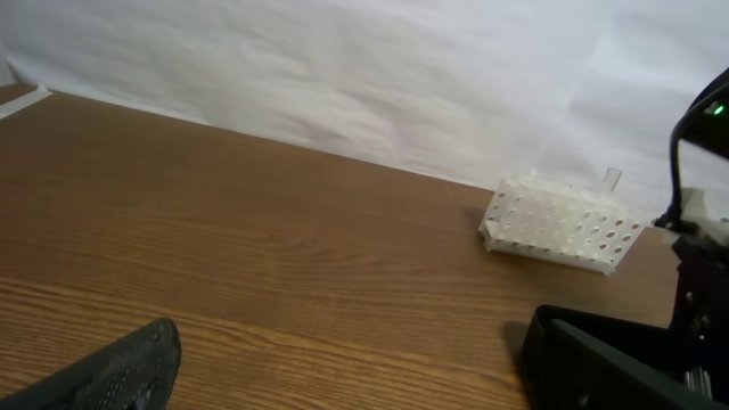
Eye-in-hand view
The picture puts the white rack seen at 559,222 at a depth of 46 cm.
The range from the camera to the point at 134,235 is 37 cm.
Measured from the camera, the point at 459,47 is 54 cm away.
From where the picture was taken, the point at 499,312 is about 39 cm away.
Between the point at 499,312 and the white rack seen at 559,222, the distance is 16 cm.
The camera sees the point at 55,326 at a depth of 27 cm.
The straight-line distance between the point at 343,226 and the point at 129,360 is 39 cm.
